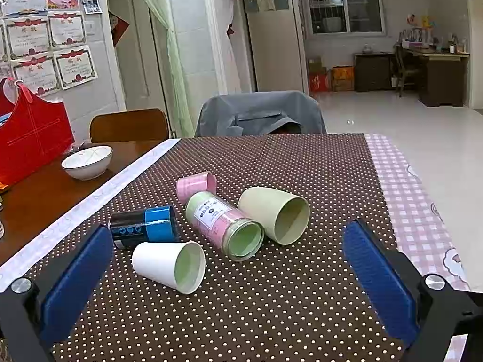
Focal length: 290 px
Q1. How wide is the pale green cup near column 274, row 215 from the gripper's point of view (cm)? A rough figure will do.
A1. Roughly 6 centimetres.

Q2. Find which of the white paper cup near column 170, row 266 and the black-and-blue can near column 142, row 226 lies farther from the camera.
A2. The black-and-blue can.

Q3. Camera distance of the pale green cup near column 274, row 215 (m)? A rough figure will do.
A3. Roughly 0.40 metres.

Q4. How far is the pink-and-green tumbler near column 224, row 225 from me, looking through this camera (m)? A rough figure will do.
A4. Roughly 0.40 metres.

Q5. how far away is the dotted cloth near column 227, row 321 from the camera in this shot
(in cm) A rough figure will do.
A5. Roughly 30 centimetres.

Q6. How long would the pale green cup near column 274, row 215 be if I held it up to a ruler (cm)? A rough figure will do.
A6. Roughly 12 centimetres.

